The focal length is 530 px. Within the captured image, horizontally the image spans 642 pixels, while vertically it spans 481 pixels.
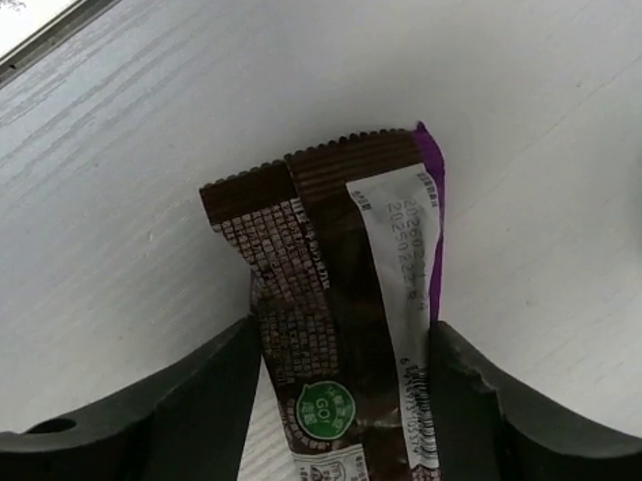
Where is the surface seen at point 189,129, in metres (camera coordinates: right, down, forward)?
(-0.032, -0.027, 0.137)

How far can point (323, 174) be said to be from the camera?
0.129 meters

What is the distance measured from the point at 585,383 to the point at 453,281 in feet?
0.212

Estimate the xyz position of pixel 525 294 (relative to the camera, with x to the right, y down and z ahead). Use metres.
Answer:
(0.064, 0.017, 0.162)

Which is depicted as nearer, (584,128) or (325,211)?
(325,211)

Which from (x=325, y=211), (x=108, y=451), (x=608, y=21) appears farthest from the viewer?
(x=608, y=21)

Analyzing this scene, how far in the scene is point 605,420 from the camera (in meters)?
0.178

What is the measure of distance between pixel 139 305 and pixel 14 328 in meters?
0.031

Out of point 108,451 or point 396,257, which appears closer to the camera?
point 108,451

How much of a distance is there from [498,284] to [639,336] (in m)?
0.060

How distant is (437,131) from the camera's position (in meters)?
0.147

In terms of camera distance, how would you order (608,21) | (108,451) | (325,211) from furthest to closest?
(608,21) > (325,211) > (108,451)

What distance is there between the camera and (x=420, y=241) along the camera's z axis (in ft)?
0.438

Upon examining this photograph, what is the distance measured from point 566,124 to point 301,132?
0.256ft

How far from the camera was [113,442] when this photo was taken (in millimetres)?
65

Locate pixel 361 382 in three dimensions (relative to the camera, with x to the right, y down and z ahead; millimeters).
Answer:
(10, 37, 136)

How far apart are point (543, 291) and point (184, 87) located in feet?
0.393

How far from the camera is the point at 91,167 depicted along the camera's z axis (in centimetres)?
13.5

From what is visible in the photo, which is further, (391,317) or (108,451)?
(391,317)

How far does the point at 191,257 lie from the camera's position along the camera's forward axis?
0.143 metres

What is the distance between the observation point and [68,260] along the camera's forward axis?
0.455 ft

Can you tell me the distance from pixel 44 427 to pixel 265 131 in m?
0.087

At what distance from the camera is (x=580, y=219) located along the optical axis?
0.524 feet
